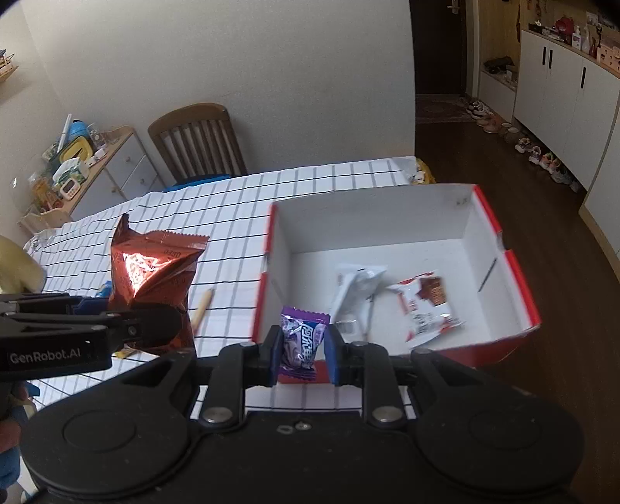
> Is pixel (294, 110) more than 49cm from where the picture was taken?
yes
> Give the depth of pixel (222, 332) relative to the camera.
~38.6cm
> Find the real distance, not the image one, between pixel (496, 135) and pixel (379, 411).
~260.7cm
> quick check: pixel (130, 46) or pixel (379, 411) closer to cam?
pixel (379, 411)
